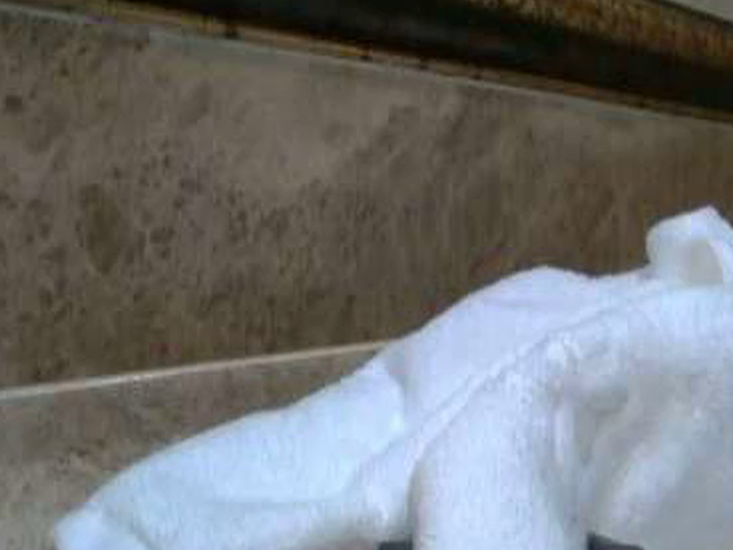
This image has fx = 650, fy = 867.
### Tell me the distance from the viewpoint to pixel (528, 124). (in centimeters)
Approximately 37.6 cm.

### Could you estimate how far pixel (409, 192) is from the camera, in centimeters?
Approximately 35.0 cm.

### Of pixel (684, 188) and pixel (124, 36), which has the smaller depth?
Pixel (124, 36).

### How far does the camera sit from pixel (431, 30), in centimeters?
Approximately 34.0 cm.

